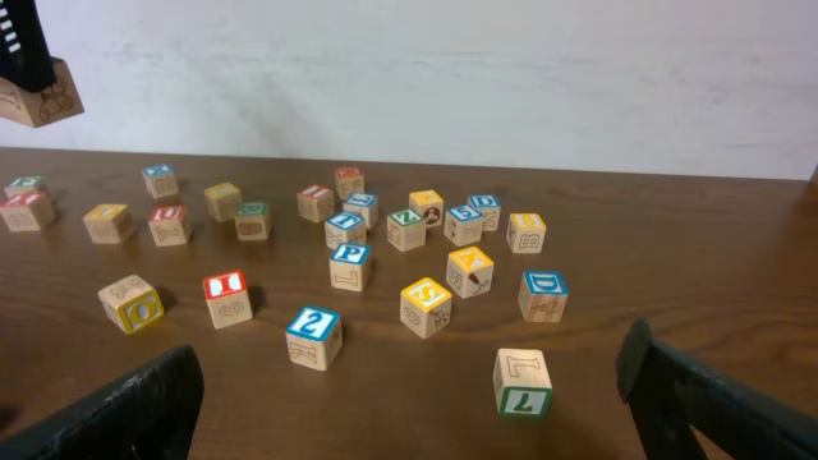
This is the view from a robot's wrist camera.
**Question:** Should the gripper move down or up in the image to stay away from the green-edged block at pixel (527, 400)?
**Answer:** up

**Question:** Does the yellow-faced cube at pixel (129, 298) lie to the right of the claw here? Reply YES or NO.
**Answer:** NO

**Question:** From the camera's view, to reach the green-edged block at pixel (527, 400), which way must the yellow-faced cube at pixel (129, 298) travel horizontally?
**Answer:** right

